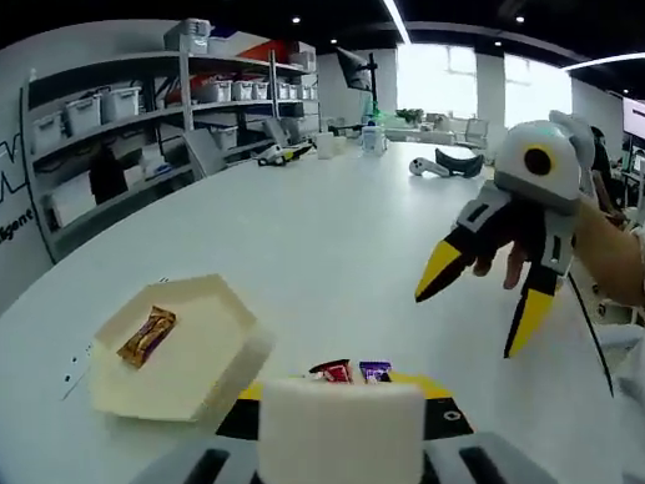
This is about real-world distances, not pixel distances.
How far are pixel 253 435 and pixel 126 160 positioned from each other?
2.51 meters

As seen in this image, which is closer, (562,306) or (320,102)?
(562,306)

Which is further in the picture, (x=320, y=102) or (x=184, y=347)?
(x=320, y=102)

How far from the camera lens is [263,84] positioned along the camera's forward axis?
2816 mm

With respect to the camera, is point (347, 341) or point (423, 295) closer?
point (423, 295)

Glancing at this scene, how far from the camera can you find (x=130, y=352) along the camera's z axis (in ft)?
0.68

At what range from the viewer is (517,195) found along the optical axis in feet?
0.58

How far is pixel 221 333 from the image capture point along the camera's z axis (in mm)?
250

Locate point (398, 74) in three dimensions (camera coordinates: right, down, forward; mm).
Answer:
(1438, -3403, 4356)

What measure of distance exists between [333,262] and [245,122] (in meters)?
3.51

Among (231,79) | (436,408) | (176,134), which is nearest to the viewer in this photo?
(436,408)

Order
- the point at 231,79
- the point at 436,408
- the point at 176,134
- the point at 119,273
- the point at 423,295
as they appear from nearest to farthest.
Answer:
1. the point at 436,408
2. the point at 423,295
3. the point at 119,273
4. the point at 176,134
5. the point at 231,79

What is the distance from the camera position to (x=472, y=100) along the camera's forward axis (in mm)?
3999

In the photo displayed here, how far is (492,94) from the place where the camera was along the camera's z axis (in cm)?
377.8

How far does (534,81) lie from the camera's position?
3.21 metres

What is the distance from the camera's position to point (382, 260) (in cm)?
36.1

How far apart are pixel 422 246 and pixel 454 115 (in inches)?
204.78

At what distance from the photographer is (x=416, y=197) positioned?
23.38 inches

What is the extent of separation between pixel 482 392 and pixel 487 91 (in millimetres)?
5685

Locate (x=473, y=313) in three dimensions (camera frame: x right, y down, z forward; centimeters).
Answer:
(16.4, 7.7, 24.6)

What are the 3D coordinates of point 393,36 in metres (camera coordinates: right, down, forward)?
(1.280, -4.091, 3.889)

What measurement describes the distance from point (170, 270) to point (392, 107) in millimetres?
5336

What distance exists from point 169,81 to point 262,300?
9.548 feet
